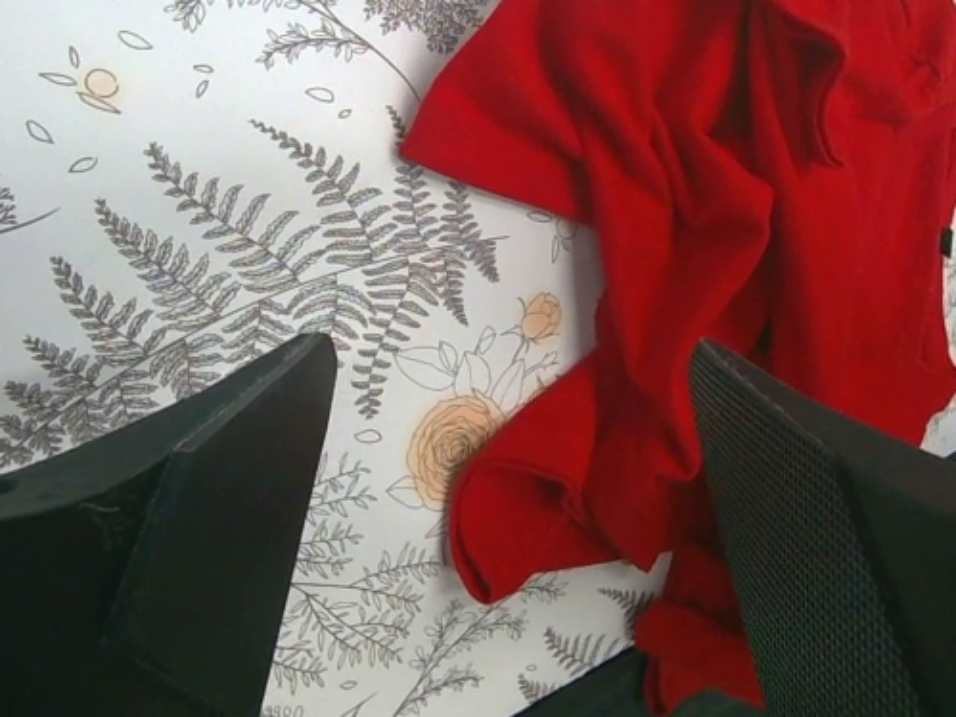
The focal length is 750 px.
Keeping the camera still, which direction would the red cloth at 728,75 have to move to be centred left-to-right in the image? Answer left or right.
Left

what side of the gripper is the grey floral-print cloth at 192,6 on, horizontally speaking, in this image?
Left

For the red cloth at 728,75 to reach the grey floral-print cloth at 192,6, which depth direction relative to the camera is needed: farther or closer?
Closer

